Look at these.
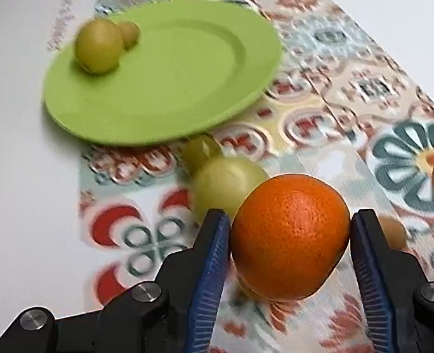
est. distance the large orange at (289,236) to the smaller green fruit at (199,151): 0.15 m
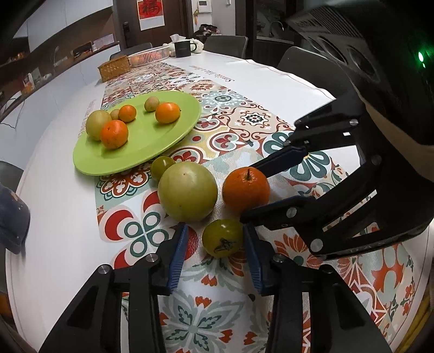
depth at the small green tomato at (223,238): 0.11 m
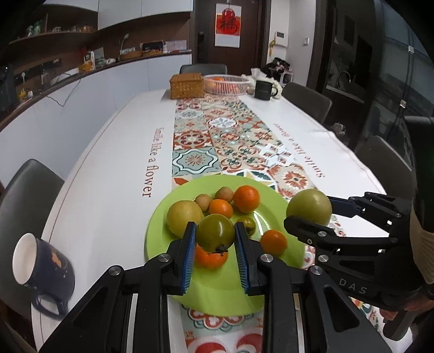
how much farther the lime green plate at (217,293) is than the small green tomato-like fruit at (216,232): 0.05 m
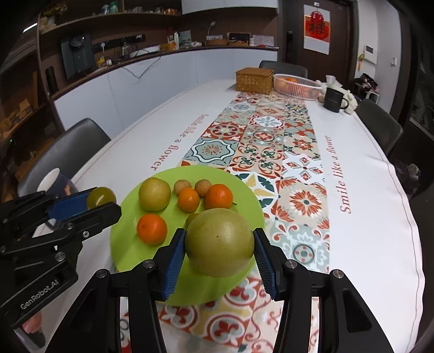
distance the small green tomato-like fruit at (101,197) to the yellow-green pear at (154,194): 0.11 m
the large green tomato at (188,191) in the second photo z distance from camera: 0.12 m
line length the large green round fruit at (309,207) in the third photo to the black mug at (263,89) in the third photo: 0.73 m
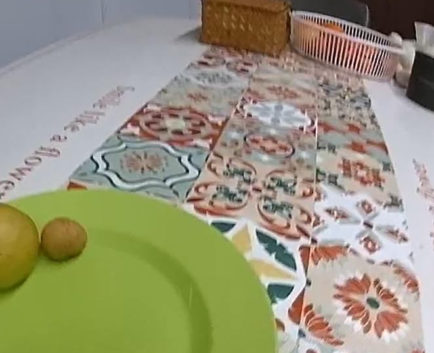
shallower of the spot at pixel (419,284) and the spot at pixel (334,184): The spot at pixel (419,284)
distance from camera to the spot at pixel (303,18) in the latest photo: 0.86 m
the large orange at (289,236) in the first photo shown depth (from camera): 0.11 m
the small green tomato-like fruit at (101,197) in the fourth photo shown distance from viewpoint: 0.11 m
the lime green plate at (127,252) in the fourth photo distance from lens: 0.19 m
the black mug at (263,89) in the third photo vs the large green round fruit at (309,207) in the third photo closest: The large green round fruit
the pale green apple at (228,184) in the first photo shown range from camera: 0.20 m
